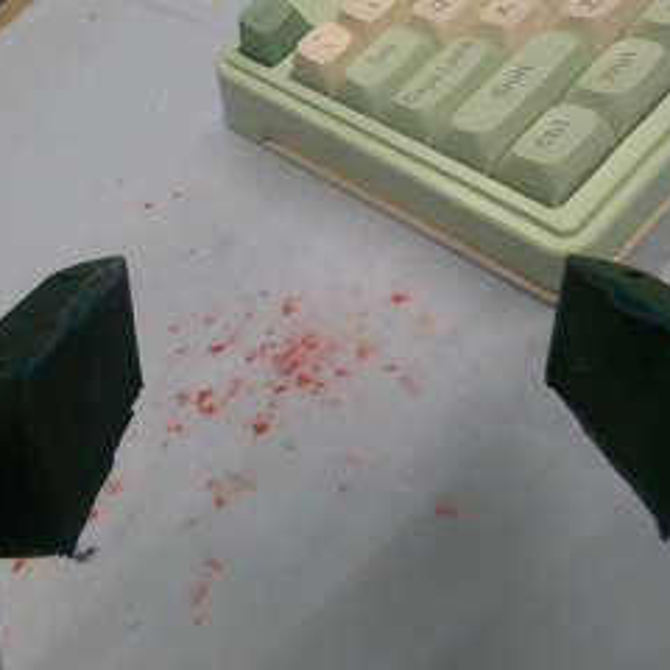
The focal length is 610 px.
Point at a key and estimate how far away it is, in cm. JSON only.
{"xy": [565, 146], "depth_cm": 13.2}
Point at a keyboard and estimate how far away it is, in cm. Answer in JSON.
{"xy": [520, 118], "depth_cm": 14.2}
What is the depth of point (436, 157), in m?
0.151
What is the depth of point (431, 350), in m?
0.152
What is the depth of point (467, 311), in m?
0.154
